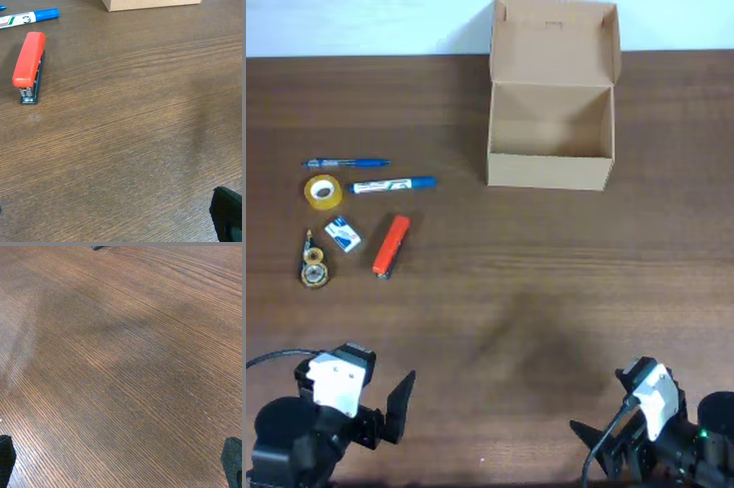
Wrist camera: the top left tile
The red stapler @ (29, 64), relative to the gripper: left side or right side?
The red stapler @ (29, 64) is positioned to the gripper's left.
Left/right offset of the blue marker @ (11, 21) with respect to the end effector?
The left/right gap between the gripper fingers and the blue marker @ (11, 21) measures 14.1 cm left.
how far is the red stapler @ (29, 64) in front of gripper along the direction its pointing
The fingertips would come level with the red stapler @ (29, 64) after a forward move of 16.2 cm.
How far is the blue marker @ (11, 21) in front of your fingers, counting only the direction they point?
Along where the gripper points, the separation between its tips and the blue marker @ (11, 21) is 27.7 cm.
